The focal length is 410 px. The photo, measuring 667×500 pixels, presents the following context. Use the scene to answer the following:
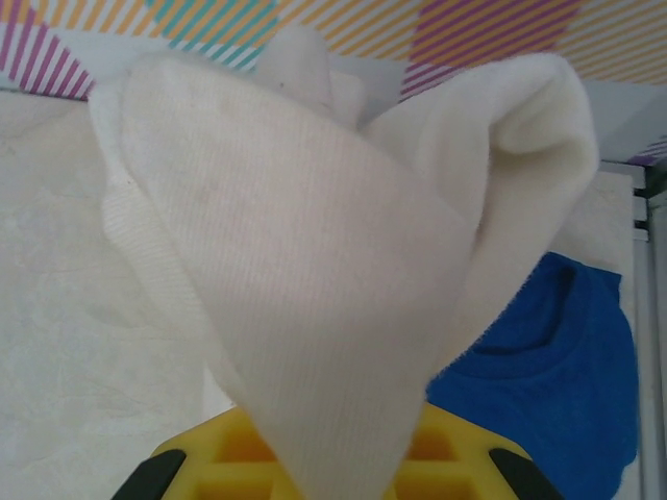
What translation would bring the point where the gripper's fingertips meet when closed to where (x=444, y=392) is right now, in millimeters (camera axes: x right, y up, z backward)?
(74, -57, -175)

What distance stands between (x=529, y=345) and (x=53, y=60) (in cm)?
42.9

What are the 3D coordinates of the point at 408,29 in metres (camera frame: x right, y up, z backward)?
(0.050, 0.140, -0.256)

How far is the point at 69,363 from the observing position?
31.2cm

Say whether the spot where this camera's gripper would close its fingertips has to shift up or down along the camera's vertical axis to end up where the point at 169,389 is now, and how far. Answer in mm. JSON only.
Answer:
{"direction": "down", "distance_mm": 69}

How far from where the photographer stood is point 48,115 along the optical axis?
36.6 cm

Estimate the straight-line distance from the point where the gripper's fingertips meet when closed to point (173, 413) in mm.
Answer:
255

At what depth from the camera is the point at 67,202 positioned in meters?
0.345

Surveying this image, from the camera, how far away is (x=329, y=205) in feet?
0.180

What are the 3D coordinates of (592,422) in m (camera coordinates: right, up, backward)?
(0.170, -0.110, -0.261)

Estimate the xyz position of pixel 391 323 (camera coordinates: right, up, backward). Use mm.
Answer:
(9, -10, -57)

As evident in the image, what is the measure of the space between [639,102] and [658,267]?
0.458 ft

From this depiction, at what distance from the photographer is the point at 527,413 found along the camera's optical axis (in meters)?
0.263

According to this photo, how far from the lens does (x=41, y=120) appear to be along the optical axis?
1.195 ft

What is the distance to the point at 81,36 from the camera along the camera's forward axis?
303 mm

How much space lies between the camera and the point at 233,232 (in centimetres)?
5.5

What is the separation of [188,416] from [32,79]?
0.325 meters

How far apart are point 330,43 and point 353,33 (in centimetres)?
1.8

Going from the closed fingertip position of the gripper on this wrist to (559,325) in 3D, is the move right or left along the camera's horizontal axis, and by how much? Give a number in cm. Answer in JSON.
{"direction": "right", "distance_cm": 15.4}

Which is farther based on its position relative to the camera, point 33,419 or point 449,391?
point 33,419

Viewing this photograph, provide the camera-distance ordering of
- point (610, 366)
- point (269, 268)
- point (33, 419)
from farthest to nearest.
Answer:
point (33, 419) > point (610, 366) > point (269, 268)

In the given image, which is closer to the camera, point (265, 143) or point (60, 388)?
point (265, 143)

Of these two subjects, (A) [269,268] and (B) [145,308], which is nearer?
(A) [269,268]

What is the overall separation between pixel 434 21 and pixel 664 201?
0.265 metres

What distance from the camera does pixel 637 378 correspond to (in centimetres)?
26.7

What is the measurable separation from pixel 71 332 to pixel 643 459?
1.443ft

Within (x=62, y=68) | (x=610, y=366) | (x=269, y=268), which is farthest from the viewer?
(x=62, y=68)
